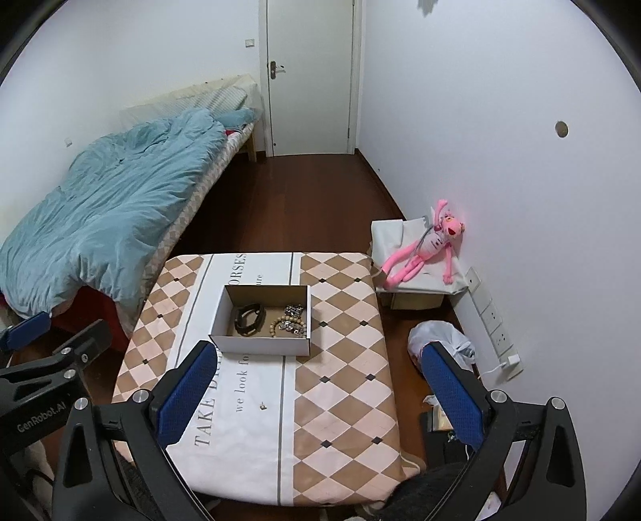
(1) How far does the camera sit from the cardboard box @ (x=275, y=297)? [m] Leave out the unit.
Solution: 0.506
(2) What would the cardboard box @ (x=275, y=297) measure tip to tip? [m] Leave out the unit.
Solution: 0.195
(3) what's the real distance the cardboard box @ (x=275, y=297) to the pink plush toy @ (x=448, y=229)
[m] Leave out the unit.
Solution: 0.698
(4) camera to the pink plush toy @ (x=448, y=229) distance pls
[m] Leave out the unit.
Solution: 0.831
